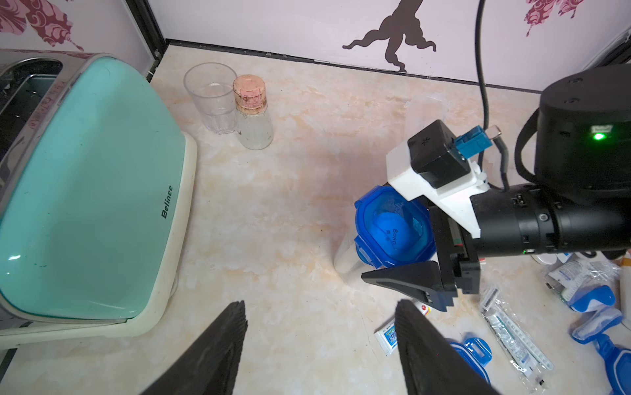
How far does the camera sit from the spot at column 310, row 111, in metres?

0.483 metres

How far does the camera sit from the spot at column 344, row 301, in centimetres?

32.2 centimetres

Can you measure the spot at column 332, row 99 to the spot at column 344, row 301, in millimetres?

394 millimetres

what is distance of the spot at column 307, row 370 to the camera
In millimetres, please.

280 millimetres

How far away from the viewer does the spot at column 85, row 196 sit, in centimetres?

18.1 centimetres

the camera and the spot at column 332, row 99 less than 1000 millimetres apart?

yes

